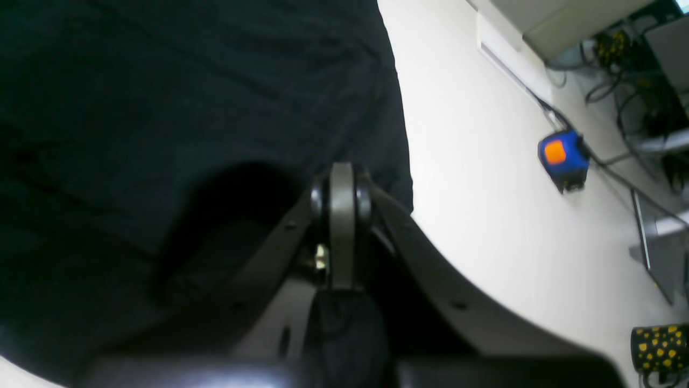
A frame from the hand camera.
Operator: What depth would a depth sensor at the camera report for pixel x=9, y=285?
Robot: around 15.1 cm
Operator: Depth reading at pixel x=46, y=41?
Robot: around 18.8 cm
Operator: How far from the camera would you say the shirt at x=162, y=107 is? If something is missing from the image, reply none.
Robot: around 21.5 cm
